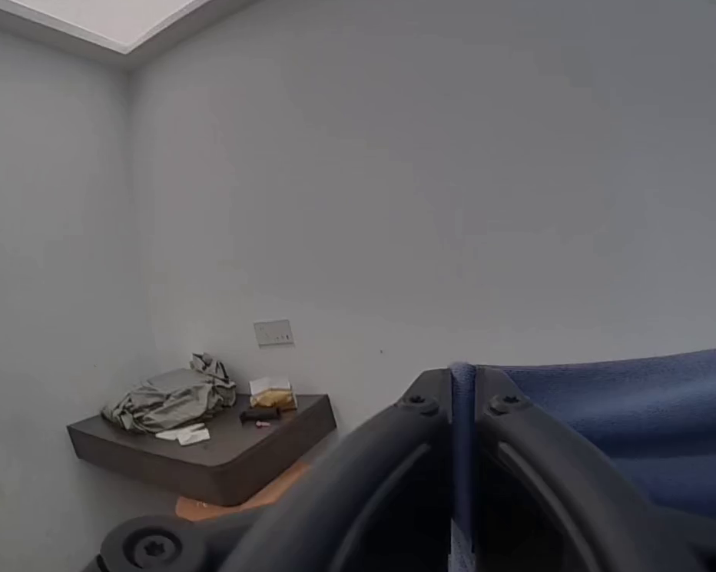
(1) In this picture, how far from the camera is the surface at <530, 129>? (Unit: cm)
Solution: Depth: 118.9 cm.
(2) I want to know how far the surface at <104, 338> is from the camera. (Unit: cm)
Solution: Around 182.4 cm.
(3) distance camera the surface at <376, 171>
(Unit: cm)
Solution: The camera is 143.5 cm from the surface at <376, 171>.
